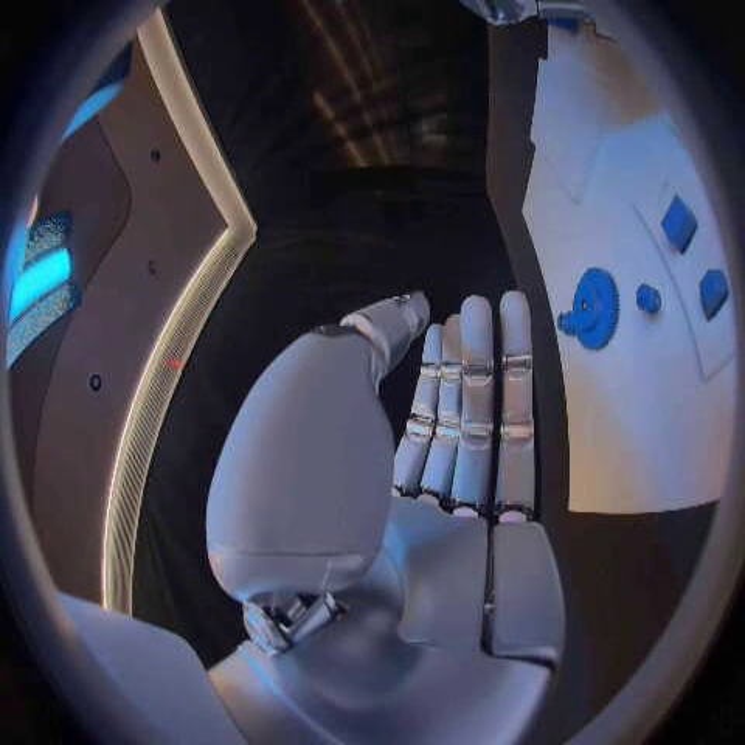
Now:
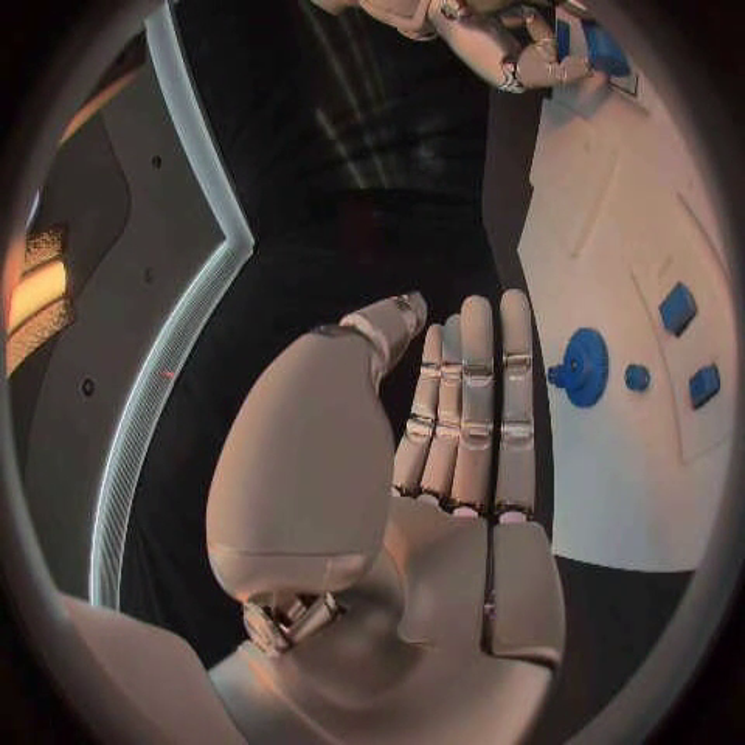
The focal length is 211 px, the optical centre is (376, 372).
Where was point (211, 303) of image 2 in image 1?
[216, 291]
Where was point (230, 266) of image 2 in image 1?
[233, 252]
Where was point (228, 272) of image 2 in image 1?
[232, 260]
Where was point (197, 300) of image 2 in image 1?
[202, 289]
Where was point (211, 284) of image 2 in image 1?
[215, 273]
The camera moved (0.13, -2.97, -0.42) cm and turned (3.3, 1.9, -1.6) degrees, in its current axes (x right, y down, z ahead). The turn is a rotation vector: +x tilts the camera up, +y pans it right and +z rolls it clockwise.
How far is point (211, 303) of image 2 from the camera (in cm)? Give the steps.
In image 1: (216, 291)
Lens distortion: too large to triangulate
Depth ≈ 118.0 cm
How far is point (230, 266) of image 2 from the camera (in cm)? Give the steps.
In image 1: (233, 252)
Lens distortion: too large to triangulate
Depth ≈ 127.6 cm
